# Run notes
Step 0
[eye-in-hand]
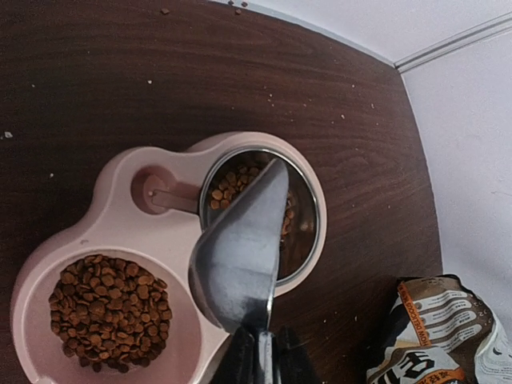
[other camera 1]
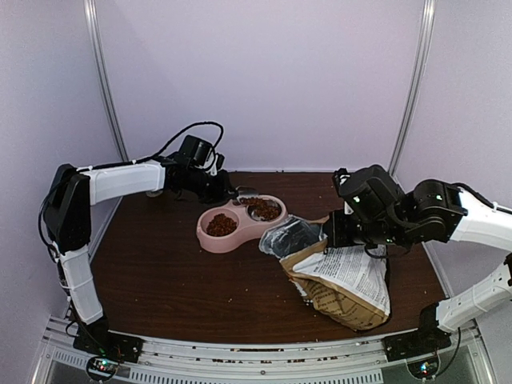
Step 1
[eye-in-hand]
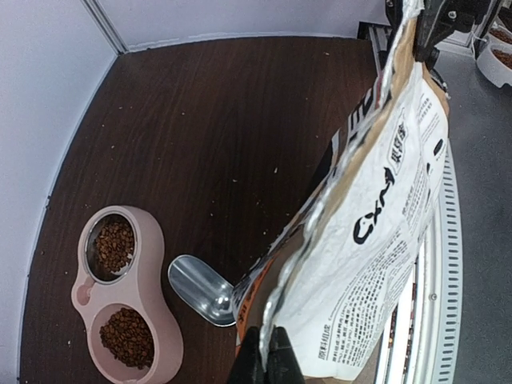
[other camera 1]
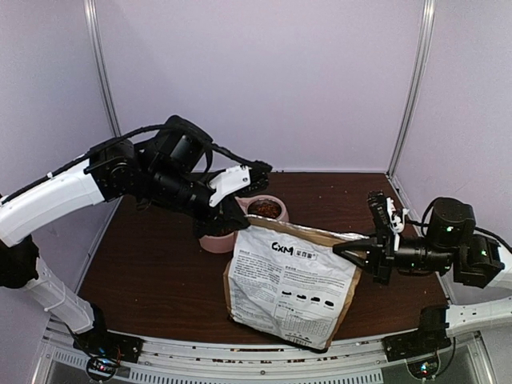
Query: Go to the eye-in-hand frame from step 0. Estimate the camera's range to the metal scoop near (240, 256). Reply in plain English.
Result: The camera sees the metal scoop near (240, 256) at a depth of 9.1 centimeters.
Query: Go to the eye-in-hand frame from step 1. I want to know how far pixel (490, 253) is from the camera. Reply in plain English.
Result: Looking through the camera, pixel (490, 253) is about 32.5 centimeters away.
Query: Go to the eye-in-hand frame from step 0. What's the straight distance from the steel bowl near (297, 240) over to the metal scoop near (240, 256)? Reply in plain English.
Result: From the steel bowl near (297, 240) to the metal scoop near (240, 256) it is 16.4 centimeters.
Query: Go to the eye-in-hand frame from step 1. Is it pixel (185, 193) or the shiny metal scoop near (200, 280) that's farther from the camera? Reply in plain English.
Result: Between pixel (185, 193) and the shiny metal scoop near (200, 280), the object deeper in the scene is pixel (185, 193).
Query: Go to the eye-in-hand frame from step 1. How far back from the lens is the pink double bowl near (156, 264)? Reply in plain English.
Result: Judging by eye, the pink double bowl near (156, 264) is 38.9 centimeters from the camera.
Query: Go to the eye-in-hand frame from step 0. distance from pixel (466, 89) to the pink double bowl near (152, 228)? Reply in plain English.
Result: The distance from pixel (466, 89) to the pink double bowl near (152, 228) is 72.7 centimeters.
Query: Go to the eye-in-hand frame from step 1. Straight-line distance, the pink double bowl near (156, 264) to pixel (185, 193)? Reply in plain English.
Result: The distance from the pink double bowl near (156, 264) to pixel (185, 193) is 12.7 centimeters.
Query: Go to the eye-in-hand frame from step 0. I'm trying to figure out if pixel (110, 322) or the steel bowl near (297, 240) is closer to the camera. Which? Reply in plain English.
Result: Measured from the camera, the closer of pixel (110, 322) and the steel bowl near (297, 240) is pixel (110, 322).
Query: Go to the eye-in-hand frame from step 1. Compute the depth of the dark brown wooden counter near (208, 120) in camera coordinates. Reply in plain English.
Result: Measured from the camera, the dark brown wooden counter near (208, 120) is 49.2 centimeters away.
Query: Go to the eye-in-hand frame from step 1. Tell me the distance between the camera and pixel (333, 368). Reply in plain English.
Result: The camera sees pixel (333, 368) at a depth of 12.6 centimeters.
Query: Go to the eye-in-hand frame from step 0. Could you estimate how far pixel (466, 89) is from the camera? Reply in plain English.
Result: Pixel (466, 89) is at a depth of 49.7 centimeters.
